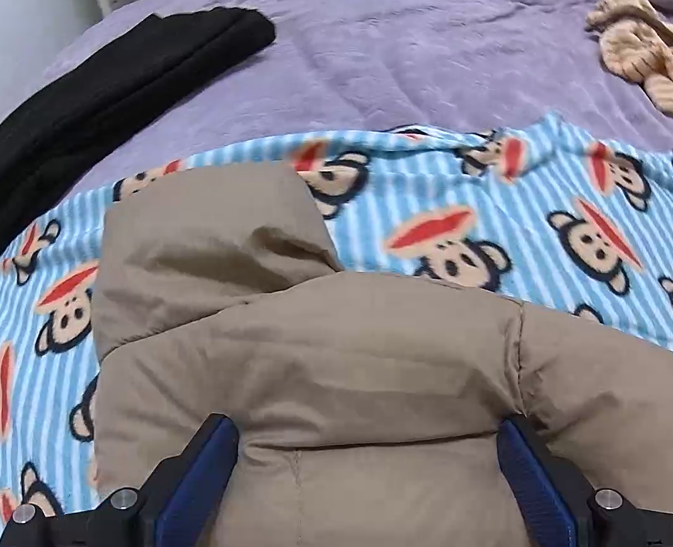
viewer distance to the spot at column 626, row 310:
212 mm
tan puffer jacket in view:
YES
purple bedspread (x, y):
column 397, row 30
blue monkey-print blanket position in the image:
column 617, row 238
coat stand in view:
NO
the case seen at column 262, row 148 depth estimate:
not in this picture
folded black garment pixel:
column 113, row 99
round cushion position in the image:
not in frame
